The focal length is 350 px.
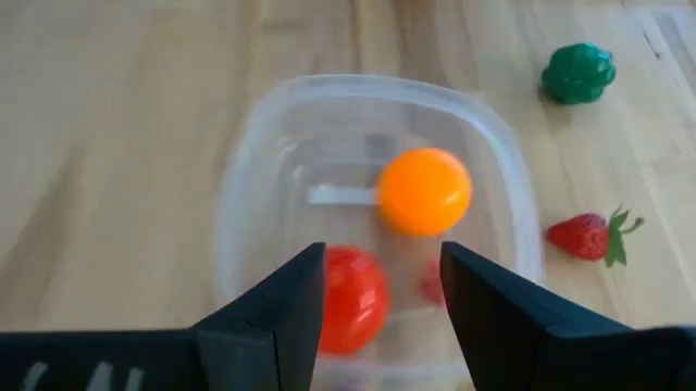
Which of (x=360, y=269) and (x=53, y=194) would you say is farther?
(x=53, y=194)

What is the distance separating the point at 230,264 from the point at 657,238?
30.4cm

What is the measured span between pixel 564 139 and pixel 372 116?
0.524 ft

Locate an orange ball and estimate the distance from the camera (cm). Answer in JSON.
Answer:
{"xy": [424, 192], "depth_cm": 20.1}

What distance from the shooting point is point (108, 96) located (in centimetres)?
25.4

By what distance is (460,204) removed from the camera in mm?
204

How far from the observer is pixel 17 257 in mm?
201

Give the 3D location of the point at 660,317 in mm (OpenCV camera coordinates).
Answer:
(204, 80, 234)

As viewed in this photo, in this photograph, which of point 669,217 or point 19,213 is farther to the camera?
point 669,217

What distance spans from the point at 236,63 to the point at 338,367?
0.770ft

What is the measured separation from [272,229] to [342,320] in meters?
0.09

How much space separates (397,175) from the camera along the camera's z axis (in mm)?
206

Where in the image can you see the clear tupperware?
(375, 206)

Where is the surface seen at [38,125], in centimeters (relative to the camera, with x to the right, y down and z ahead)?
(-21.4, -4.9, 23.7)

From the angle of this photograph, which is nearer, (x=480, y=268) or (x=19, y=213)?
(x=480, y=268)

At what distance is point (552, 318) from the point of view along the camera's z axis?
0.06 metres

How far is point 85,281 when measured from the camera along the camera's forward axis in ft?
0.66

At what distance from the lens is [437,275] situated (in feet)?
0.75

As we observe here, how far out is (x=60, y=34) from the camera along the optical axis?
271 millimetres

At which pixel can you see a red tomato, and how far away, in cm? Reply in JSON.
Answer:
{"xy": [350, 299], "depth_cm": 16.7}
